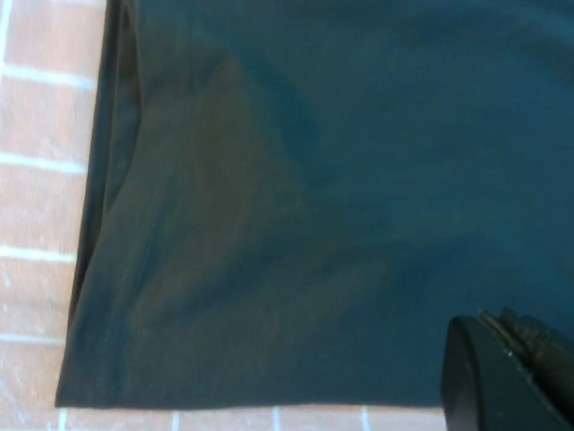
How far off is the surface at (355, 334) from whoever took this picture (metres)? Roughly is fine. 0.29
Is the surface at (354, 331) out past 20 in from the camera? no
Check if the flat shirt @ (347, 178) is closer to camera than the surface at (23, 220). no
